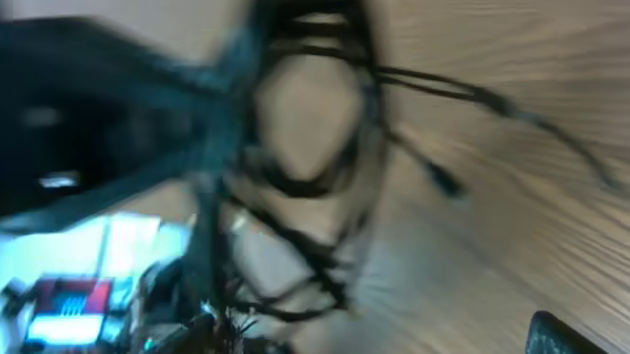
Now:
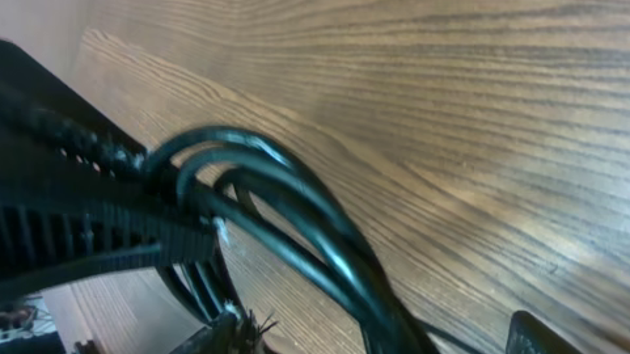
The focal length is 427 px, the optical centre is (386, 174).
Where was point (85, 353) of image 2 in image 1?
[280, 351]
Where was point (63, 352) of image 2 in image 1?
[262, 347]
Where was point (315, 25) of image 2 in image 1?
[489, 64]
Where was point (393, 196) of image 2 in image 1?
[577, 235]
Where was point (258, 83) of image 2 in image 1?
[433, 119]
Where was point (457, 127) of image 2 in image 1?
out of view
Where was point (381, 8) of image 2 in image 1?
[561, 43]
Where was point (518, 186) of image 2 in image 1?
out of view
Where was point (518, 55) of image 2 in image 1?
out of view
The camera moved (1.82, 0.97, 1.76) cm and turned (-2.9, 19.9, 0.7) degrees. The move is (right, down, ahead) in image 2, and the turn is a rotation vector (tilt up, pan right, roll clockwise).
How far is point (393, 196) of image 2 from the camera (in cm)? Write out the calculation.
Match in image 1: (577, 235)
Lens distortion: small
Corrected for the turn = (577, 235) rotated by (2.9, -19.9, -0.7) degrees = (417, 207)
Shift in x = 417 - 393 = 24 px
Pixels from centre = 417 - 386 = 31 px
Depth = (focal length × move right - pixels from centre × move ahead) / shift = (427 × 1.82 - 31 × 1.76) / 24 = (777.14 - 54.56) / 24 = 722.58 / 24 = 30.1 cm
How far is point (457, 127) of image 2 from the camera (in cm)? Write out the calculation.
Match in image 1: out of view, so can't triangulate
Depth ≈ 26.9 cm
